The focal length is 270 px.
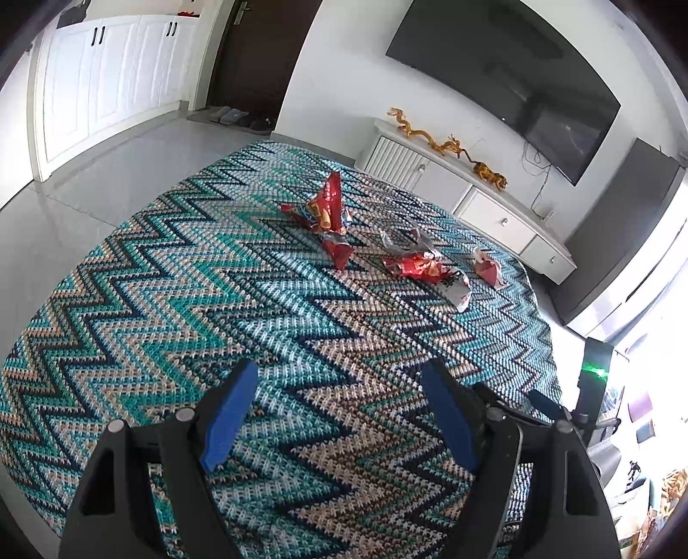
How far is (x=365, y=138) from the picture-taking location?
143.8cm

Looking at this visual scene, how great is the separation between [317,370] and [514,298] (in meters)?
0.353

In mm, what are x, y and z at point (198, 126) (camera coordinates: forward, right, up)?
(1466, -1042, 1204)

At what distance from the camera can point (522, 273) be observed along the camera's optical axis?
1.397ft

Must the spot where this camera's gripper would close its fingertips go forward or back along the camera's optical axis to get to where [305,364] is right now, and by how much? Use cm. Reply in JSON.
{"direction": "forward", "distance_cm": 5.3}

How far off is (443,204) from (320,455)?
4.948ft

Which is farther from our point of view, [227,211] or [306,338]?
[227,211]

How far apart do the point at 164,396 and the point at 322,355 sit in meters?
0.118

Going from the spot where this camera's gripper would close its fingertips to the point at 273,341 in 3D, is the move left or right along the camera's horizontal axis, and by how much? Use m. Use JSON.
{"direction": "left", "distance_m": 0.049}

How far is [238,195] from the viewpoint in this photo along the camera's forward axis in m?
0.284

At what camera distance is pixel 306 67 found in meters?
1.155

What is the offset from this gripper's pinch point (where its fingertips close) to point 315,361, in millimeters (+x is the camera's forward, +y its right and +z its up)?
(57, -18, -18)

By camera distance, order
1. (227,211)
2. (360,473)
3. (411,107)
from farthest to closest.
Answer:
(411,107)
(227,211)
(360,473)

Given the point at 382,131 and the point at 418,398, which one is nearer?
the point at 418,398

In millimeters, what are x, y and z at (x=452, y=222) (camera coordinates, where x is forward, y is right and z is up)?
(439, 204, 121)

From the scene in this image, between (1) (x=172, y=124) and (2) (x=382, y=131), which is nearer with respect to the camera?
(2) (x=382, y=131)

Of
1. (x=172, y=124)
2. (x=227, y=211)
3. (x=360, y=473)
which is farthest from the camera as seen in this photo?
(x=172, y=124)

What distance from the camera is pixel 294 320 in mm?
204

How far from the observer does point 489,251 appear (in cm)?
43.0

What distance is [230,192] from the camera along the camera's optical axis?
0.925 ft

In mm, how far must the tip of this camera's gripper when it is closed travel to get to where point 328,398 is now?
59

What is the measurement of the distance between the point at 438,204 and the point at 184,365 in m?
1.511

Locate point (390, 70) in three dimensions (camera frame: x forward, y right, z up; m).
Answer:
(1.097, 0.284, 1.246)

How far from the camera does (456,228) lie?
434mm

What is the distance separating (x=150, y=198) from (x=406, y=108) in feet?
4.711

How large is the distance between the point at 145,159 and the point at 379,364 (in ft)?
5.303

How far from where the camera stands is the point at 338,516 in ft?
0.387
